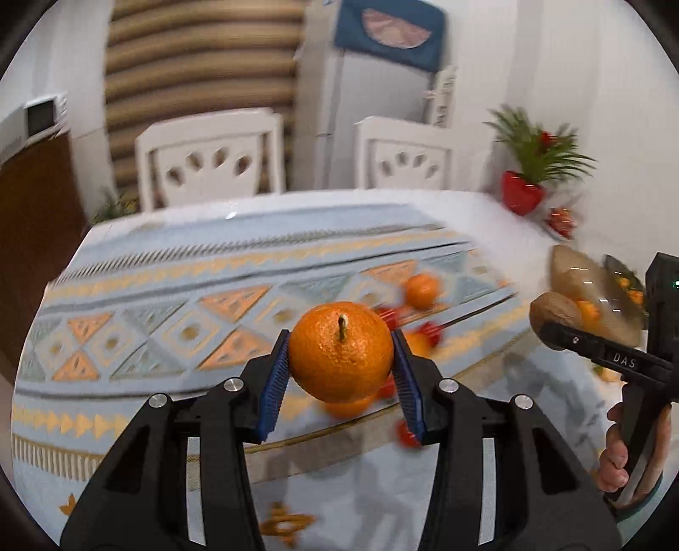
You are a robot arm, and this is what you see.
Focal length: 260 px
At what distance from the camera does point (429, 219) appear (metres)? 0.511
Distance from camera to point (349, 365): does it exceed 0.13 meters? No
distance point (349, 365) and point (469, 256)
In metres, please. 0.382
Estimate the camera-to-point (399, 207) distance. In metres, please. 0.538
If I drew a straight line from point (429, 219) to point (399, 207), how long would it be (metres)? 0.071
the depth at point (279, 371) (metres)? 0.089
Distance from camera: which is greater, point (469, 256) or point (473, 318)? point (469, 256)
